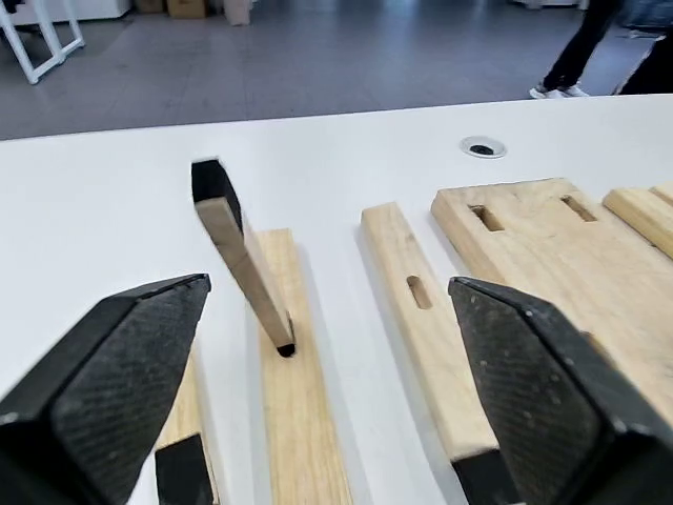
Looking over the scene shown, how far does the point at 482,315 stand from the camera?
0.260 ft

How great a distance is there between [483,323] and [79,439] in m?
0.08

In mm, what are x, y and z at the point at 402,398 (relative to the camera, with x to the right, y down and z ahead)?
(42, 82, 202)

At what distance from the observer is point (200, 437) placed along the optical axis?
17.7 cm

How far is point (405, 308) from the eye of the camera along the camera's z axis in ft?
0.72

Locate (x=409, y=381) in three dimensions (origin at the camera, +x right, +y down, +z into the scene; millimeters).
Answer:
(48, 74, 209)

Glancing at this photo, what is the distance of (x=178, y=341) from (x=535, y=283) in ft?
0.78

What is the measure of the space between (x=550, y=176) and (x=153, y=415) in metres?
0.45

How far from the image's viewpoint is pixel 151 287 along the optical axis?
2.98 inches

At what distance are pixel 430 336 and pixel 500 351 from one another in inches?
5.46

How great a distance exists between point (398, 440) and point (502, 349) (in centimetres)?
14.2

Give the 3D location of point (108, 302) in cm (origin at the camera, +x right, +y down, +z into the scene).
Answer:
(-4.8, 0.7, 6.7)

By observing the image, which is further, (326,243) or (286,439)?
(326,243)

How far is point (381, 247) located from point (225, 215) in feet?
0.56

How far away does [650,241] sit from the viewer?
297 millimetres

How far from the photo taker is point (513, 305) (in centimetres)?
6.8

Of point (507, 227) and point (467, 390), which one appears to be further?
point (507, 227)

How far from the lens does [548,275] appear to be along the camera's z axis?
0.24 metres

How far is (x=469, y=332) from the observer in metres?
0.09

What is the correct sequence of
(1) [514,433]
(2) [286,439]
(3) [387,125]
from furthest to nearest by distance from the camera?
(3) [387,125], (2) [286,439], (1) [514,433]

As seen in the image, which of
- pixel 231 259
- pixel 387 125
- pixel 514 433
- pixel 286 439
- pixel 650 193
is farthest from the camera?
pixel 387 125

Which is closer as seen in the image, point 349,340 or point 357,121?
point 349,340

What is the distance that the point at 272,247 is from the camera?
0.26 m
